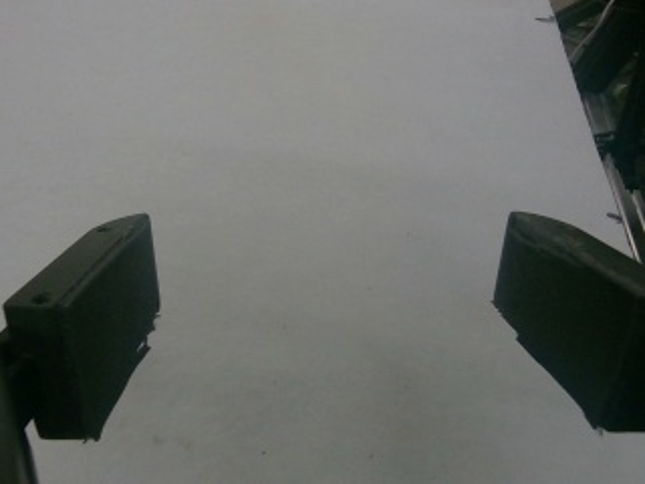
Q1. Of the spot at pixel (73, 53) and the spot at pixel (51, 186), which one is farther from the camera?
A1. the spot at pixel (73, 53)

Q2. Of the spot at pixel (3, 265) and the spot at pixel (17, 138), which one is farther from the camera?
A2. the spot at pixel (17, 138)

Q3. Of the spot at pixel (375, 390) and the spot at pixel (285, 122), which one is farther from the camera?
A3. the spot at pixel (285, 122)

Q4. Quick check: how far is the spot at pixel (375, 390) from the spot at pixel (51, 186)? [millimetres]
A4. 129 mm

Q5. Please tell me the depth of the spot at pixel (63, 192) as seen from the camera. [millimetres]
A5. 148 mm

